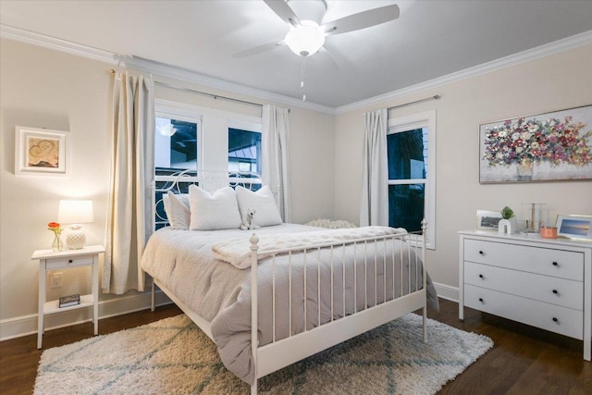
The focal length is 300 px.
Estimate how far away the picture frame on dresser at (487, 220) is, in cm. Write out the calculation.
Endpoints: (476, 218), (502, 218)
True size: about 24.2 cm
Size in pixels = 502 - 476 = 26 px
Depth = focal length * true size / size in pixels = 300 * 24.2 / 26 = 279.2 cm
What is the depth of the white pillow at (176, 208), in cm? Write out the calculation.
Endpoints: (170, 190), (175, 229)
True size: about 38.1 cm
Size in pixels = sqrt((175 - 170)^2 + (229 - 190)^2) = 39 px
Depth = focal length * true size / size in pixels = 300 * 38.1 / 39 = 293.1 cm
